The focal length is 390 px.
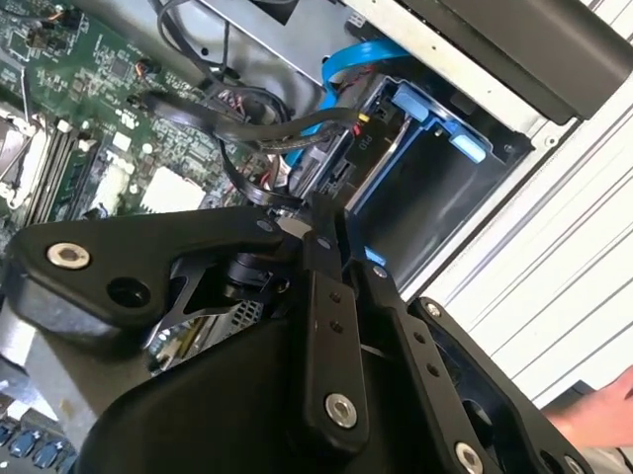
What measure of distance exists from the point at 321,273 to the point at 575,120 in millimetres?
126

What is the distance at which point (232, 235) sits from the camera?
10.1cm

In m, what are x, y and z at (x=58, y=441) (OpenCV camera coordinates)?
(-0.222, 0.179, 0.335)

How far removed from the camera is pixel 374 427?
0.073 m

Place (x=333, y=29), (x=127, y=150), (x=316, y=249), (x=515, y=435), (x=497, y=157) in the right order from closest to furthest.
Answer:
1. (x=515, y=435)
2. (x=316, y=249)
3. (x=497, y=157)
4. (x=333, y=29)
5. (x=127, y=150)

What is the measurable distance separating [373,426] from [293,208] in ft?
0.313

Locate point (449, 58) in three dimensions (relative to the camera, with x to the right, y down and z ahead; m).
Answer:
(0.052, -0.068, 0.150)

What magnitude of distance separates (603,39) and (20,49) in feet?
1.274

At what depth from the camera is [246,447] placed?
0.061 m

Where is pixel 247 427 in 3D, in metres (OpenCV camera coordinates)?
(-0.011, 0.032, 0.064)

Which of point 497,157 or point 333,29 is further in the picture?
point 333,29

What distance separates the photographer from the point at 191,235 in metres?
0.093

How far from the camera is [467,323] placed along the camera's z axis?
0.383m

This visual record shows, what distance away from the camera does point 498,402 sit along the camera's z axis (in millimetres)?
93

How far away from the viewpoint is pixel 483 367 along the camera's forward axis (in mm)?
101

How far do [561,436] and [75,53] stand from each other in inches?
14.96

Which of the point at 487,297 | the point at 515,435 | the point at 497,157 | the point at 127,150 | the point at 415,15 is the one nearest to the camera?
the point at 515,435

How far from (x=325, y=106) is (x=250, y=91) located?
10.3cm

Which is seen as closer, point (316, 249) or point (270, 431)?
point (270, 431)

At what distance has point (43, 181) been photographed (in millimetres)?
339

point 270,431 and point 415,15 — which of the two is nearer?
point 270,431

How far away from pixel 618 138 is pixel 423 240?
211mm

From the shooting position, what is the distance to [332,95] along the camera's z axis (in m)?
0.211
